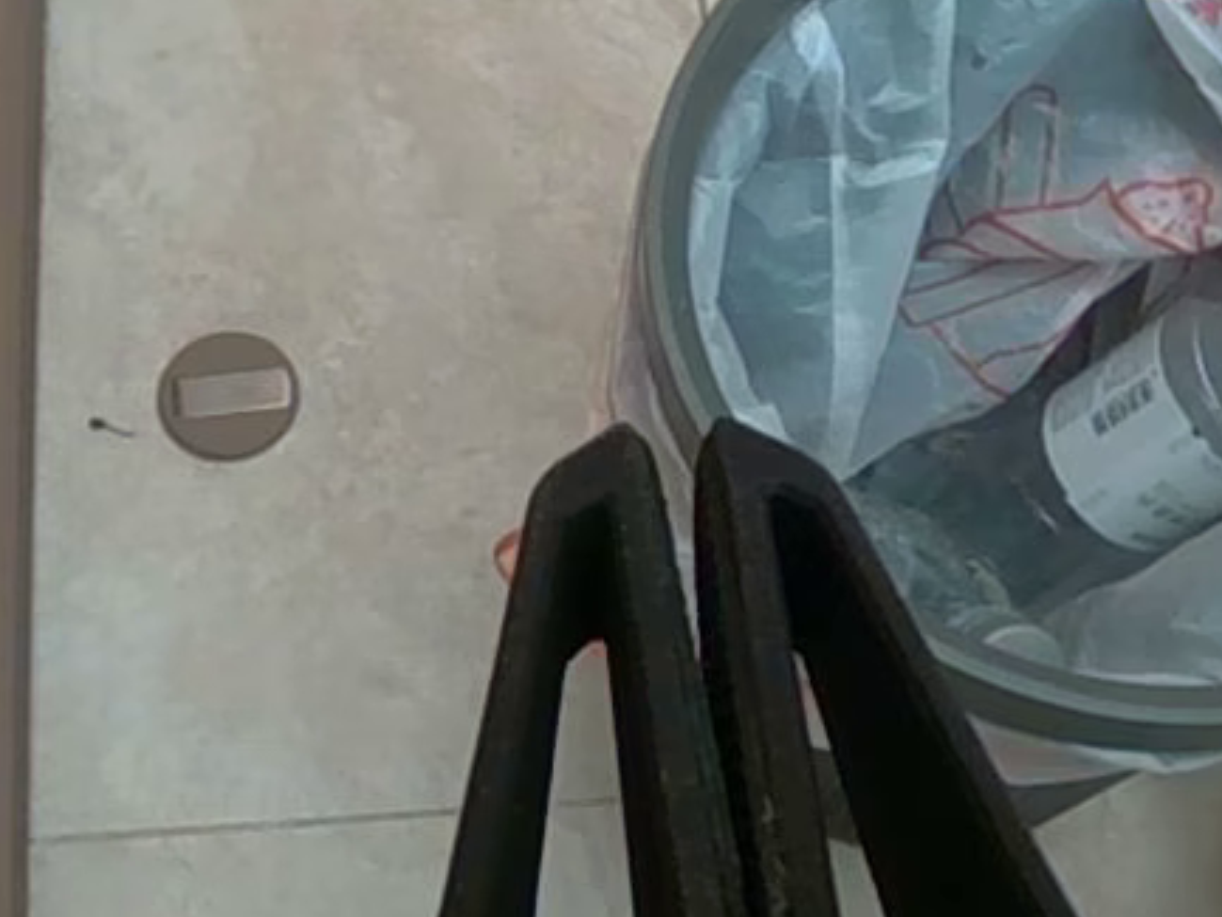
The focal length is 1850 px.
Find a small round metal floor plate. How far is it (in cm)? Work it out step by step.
Location: (230, 399)
Endpoints: (156, 397), (300, 397)
Size in the image = 300 − 156 = 144 px
True size ≈ 5.9 cm
Distance = focal length × true size / size in the image = 1850 × 5.9 / 144 = 75.8 cm
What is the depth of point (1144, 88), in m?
0.545
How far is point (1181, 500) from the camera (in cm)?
57.4
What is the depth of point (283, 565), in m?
0.738
